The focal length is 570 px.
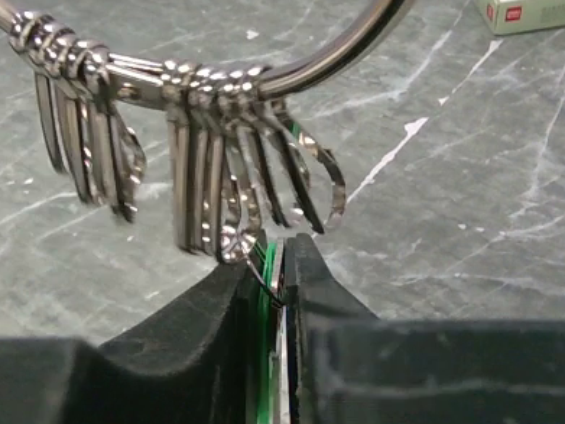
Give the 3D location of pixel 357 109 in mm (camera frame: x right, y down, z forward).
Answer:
(57, -77, 423)

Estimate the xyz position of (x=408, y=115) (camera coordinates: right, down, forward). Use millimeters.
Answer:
(93, -72, 415)

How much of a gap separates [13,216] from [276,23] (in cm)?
27.0

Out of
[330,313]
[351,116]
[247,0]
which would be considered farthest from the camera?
[247,0]

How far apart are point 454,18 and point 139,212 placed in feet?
1.03

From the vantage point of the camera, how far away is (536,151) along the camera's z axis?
382mm

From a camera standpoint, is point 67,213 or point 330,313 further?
point 67,213

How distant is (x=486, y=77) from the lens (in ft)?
1.42

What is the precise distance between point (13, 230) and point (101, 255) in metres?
0.07

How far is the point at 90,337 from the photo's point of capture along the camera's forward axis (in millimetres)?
329

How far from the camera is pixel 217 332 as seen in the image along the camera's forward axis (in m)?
0.08

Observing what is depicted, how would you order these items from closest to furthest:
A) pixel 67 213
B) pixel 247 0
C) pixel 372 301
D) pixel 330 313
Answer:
pixel 330 313 < pixel 372 301 < pixel 67 213 < pixel 247 0

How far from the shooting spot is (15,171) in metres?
0.42

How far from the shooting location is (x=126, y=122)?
43.9 centimetres

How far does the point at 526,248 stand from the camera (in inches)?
13.25

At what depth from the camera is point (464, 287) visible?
0.33 m

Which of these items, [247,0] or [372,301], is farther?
[247,0]

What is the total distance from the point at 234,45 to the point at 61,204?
7.88 inches

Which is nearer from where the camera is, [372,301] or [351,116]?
[372,301]

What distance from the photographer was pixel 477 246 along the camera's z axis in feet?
1.12

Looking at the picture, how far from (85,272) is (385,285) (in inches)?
7.17

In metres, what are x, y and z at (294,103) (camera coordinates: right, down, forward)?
(0.009, -0.084, 0.434)

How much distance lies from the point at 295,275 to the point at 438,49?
1.309 feet
